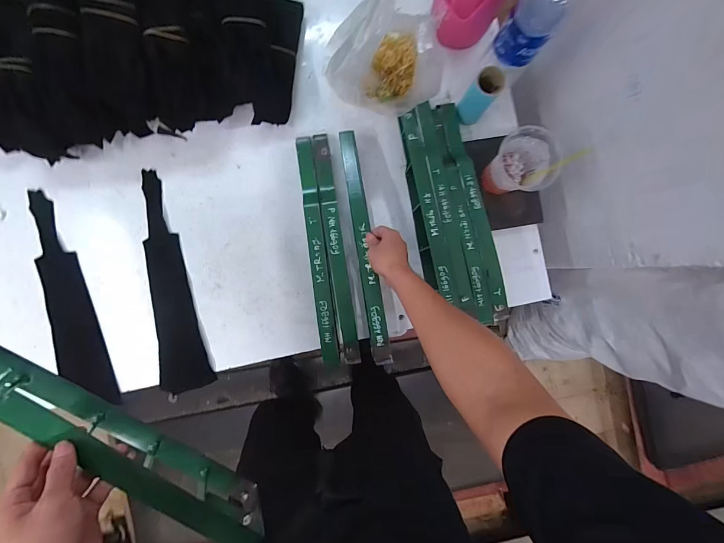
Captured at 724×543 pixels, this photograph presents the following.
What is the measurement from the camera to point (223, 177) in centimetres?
72.2

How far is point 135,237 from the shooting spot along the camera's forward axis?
71.2 centimetres

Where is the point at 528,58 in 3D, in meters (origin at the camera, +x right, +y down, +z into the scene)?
(0.294, -0.378, 0.597)

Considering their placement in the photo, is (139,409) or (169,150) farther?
(139,409)

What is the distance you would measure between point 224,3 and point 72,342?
0.753m

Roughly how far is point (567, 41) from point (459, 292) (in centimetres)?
56.7

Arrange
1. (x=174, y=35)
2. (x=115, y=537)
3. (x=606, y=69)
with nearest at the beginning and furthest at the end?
(x=174, y=35), (x=606, y=69), (x=115, y=537)

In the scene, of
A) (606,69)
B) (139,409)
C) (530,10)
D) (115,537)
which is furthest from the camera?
(115,537)

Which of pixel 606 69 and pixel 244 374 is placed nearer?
pixel 606 69

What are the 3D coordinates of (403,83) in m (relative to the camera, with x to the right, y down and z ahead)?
(0.086, -0.390, 0.695)

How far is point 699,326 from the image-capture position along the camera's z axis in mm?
705

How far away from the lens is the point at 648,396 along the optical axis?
4.016 feet

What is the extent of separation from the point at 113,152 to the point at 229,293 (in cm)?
37.7

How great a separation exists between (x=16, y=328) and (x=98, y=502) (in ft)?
1.829

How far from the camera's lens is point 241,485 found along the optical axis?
51.0 centimetres

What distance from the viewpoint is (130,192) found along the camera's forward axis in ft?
2.314

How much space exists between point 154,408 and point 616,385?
1.883 m

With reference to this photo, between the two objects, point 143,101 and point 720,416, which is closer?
point 143,101

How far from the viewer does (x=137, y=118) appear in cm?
63.7

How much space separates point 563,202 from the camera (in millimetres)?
834

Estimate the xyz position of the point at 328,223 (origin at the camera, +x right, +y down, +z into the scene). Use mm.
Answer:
(-69, -96, 667)

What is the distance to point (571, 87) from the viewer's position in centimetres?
71.9

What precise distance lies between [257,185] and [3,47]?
45.7 centimetres
